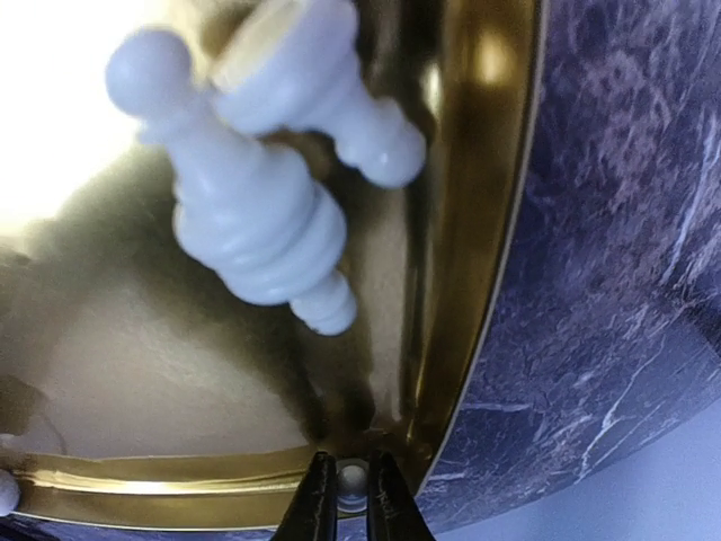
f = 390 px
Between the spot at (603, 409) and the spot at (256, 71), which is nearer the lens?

The spot at (256, 71) is the nearer one.

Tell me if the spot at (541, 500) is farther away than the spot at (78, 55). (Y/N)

Y

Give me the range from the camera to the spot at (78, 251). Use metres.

The depth is 0.046 metres.

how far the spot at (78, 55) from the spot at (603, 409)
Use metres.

About 0.186 metres.

